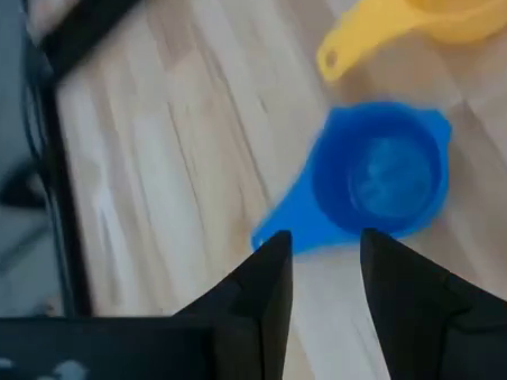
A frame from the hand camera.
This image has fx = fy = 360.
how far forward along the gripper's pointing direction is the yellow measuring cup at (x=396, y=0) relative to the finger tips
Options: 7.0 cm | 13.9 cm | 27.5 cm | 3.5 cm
13.9 cm
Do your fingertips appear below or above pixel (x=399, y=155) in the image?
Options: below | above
below
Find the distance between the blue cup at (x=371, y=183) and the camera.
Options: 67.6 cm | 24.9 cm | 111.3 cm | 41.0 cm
24.9 cm
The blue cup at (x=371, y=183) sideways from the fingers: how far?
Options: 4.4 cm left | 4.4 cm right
4.4 cm right
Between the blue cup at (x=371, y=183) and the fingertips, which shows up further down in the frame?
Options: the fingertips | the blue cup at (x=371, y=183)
the fingertips
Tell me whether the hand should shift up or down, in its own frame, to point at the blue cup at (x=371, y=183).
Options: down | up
down
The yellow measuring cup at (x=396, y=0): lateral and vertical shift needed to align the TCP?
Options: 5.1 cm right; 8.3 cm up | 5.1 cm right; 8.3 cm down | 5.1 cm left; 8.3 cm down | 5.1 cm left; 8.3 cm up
5.1 cm right; 8.3 cm up
